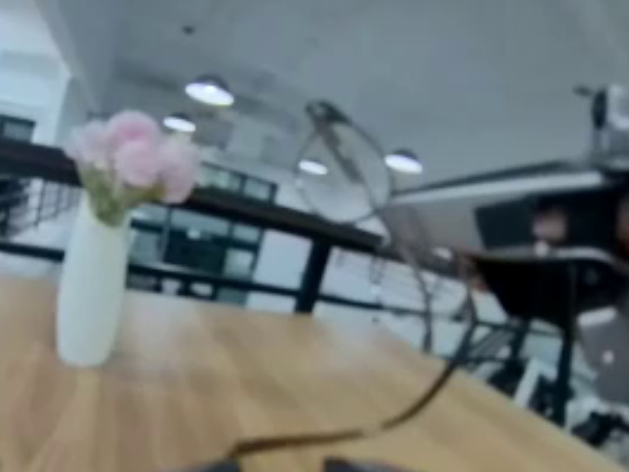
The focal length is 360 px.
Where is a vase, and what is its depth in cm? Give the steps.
Position in the image: (94, 282)
Edges: (60, 277), (126, 289)
Size in pixels = sqrt((126 - 60)^2 + (289 - 277)^2) = 67 px
Physical size: about 7.7 cm
Distance from the camera = focal length * physical size / size in pixels = 360 * 7.7 / 67 = 41.4 cm
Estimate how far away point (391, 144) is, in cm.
581.9
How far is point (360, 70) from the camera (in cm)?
430.4
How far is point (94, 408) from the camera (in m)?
0.332
